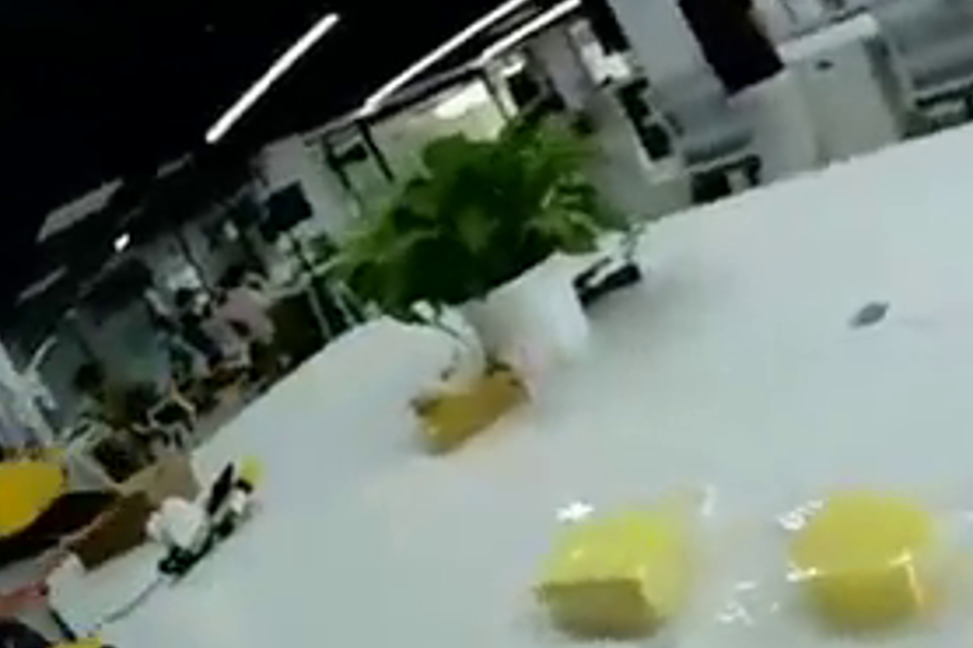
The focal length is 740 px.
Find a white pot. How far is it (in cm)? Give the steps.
Pixel: (530, 324)
Opposite edges: (484, 352), (576, 301)
Apparent size = sqrt((576 - 484)^2 + (352 - 301)^2) = 105 px
Physical size: about 13.7 cm
Distance from the camera = focal length * physical size / apparent size = 740 * 13.7 / 105 = 96.6 cm
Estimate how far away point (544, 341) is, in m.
0.950
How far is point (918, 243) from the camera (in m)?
0.732
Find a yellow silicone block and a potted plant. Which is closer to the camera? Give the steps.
Yellow silicone block: pixel (614, 579), depth: about 43.1 cm
Potted plant: pixel (467, 239), depth: about 81.6 cm
Comparison: 43.1 < 81.6
Closer: yellow silicone block
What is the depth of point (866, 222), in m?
0.865
